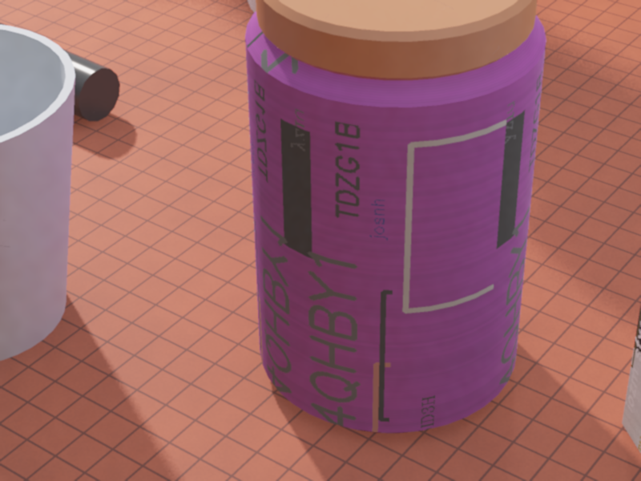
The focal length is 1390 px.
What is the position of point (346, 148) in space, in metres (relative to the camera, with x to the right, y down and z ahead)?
(0.007, -0.026, 0.387)

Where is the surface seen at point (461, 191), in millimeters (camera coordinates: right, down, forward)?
(40, -14, 396)

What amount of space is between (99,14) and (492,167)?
359 millimetres

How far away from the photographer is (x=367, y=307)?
417mm

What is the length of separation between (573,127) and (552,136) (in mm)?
12

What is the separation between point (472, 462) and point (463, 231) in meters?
0.083

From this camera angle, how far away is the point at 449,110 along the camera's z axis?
1.242 feet

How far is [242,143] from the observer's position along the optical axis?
1.974ft

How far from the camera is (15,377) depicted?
47.8 cm

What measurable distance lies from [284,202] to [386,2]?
0.224ft

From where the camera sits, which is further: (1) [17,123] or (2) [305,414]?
(1) [17,123]

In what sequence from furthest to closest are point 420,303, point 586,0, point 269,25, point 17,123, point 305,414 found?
1. point 586,0
2. point 17,123
3. point 305,414
4. point 420,303
5. point 269,25

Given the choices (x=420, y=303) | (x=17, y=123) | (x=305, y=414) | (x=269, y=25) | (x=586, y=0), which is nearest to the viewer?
(x=269, y=25)

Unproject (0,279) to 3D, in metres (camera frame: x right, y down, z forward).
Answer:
(-0.106, 0.013, 0.461)

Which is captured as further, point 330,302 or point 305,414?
point 305,414

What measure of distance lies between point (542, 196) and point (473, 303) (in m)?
0.153

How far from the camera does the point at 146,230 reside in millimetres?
549

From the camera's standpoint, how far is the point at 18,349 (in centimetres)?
48.7

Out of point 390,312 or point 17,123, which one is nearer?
point 390,312

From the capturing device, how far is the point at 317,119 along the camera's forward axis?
38.6cm

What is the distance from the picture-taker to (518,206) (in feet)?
1.374

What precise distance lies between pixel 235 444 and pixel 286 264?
0.066 metres

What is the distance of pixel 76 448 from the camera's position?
450 millimetres
